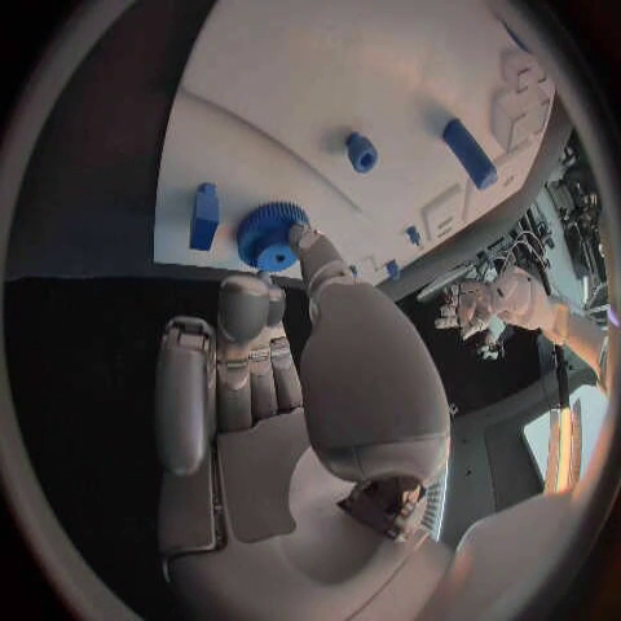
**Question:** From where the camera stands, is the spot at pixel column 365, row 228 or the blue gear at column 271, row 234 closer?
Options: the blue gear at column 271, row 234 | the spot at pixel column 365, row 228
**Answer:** the blue gear at column 271, row 234

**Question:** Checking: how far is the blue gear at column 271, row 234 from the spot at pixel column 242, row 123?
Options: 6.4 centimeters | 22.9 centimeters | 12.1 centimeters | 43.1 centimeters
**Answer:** 6.4 centimeters

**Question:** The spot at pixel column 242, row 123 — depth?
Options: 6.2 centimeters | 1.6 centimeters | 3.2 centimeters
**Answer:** 6.2 centimeters

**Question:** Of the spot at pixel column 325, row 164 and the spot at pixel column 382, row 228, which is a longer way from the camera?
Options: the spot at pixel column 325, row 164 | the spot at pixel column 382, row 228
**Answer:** the spot at pixel column 382, row 228

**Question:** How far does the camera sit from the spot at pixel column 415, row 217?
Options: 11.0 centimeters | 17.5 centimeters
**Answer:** 17.5 centimeters

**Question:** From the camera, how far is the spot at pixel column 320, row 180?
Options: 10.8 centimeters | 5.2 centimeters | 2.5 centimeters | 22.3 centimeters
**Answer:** 10.8 centimeters

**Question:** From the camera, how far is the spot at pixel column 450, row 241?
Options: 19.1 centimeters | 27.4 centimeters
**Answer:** 27.4 centimeters

